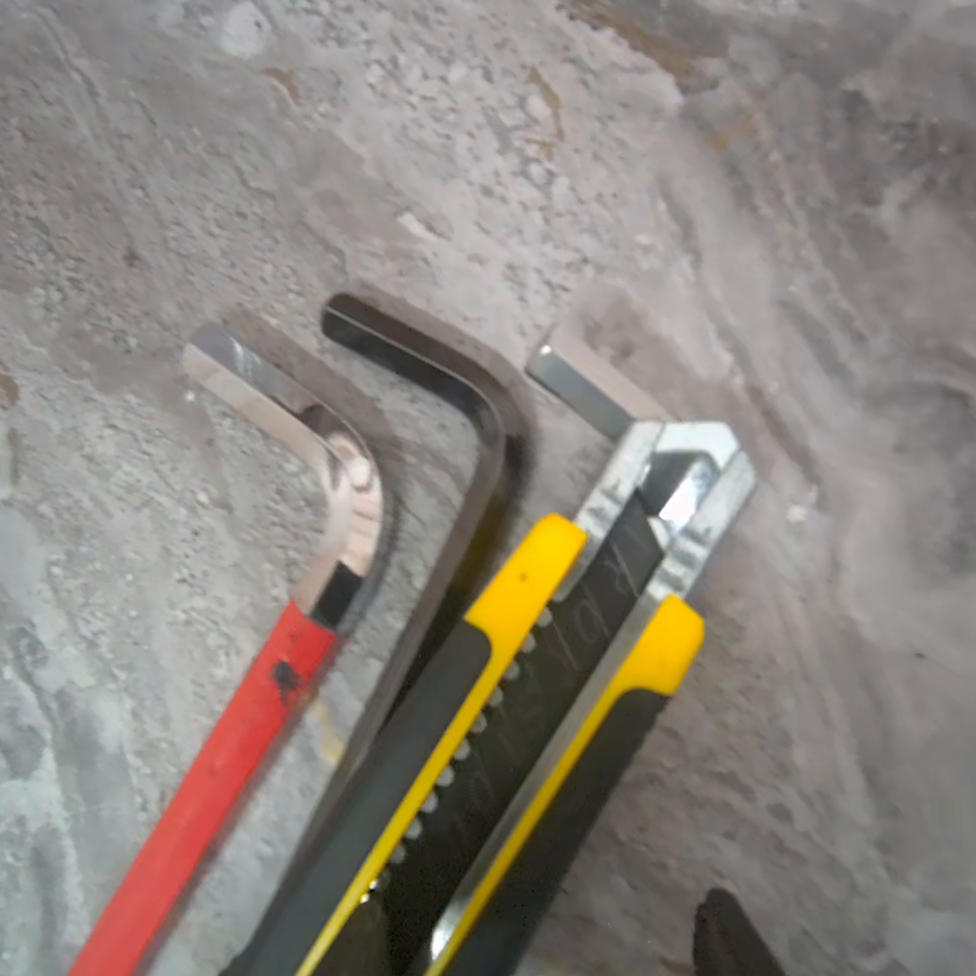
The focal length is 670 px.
Input: Pushing it toward the image centre, which direction does the red-sleeved hex key at (x=196, y=796) go: left or right?
Output: right
Input: To make the centring error on the red-sleeved hex key at (x=196, y=796) worse, should the camera be rotated right or left?
Output: right
Input: Which is safer from a crop that removes the bottom part of the photo, the black hex key at (x=492, y=453) or the red-sleeved hex key at (x=196, y=796)?
Output: the black hex key
